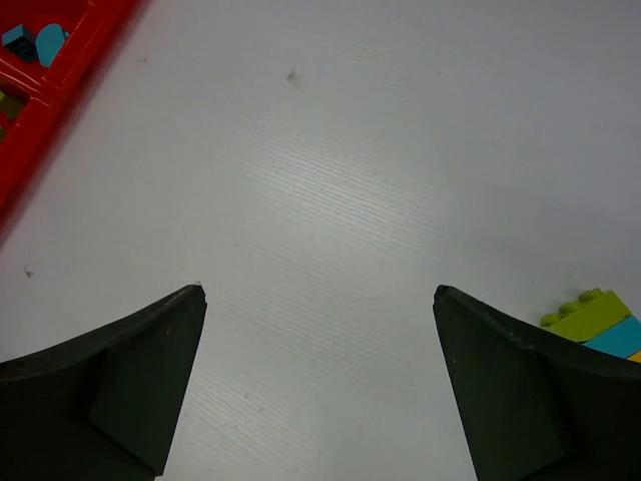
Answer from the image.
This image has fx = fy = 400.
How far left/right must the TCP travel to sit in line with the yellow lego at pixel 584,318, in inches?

Looks like 6.9 in right.

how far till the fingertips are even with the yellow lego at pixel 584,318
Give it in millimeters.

49 mm along the approach axis.

